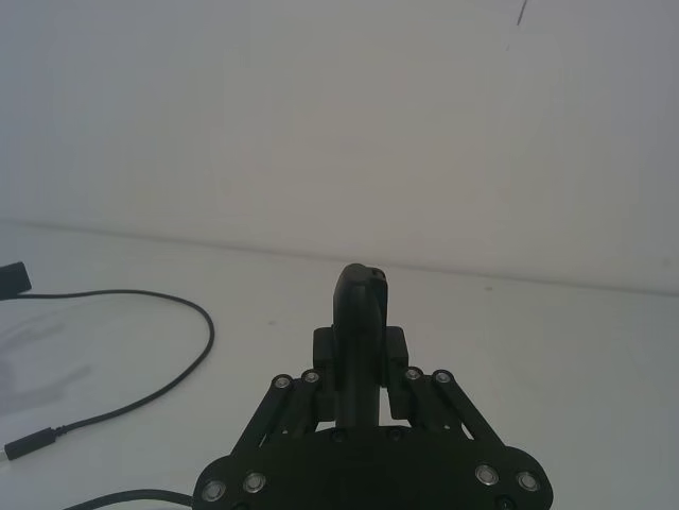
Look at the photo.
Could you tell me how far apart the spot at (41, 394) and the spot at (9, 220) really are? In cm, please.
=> About 51.3 cm, straight-line.
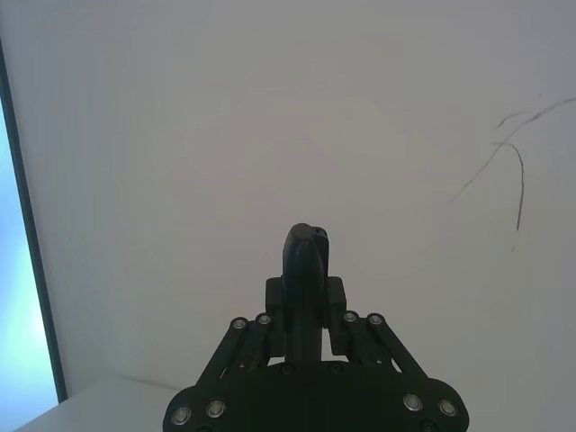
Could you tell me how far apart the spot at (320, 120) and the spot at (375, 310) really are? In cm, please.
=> About 29.1 cm, straight-line.
